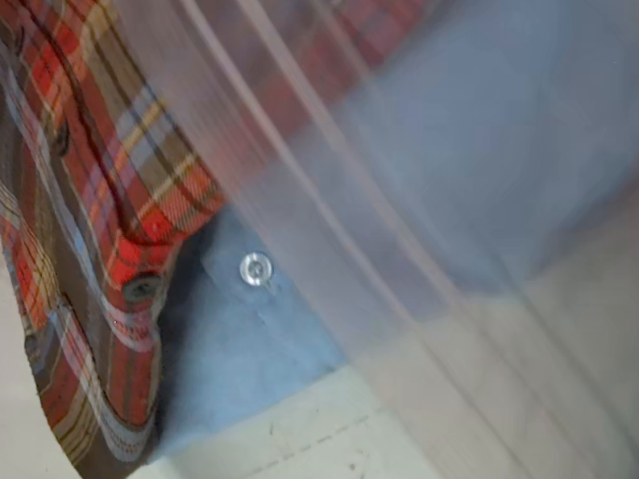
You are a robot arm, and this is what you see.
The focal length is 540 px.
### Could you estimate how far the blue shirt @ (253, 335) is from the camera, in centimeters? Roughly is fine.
Close to 21 centimeters.

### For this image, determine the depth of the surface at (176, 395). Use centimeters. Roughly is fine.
Its depth is about 24 centimeters.

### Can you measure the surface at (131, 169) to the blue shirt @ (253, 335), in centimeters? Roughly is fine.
I get 8 centimeters.

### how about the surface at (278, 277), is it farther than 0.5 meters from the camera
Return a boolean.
False

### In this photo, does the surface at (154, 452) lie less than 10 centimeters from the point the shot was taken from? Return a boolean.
False

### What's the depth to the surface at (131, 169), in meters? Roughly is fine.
Roughly 0.16 meters.

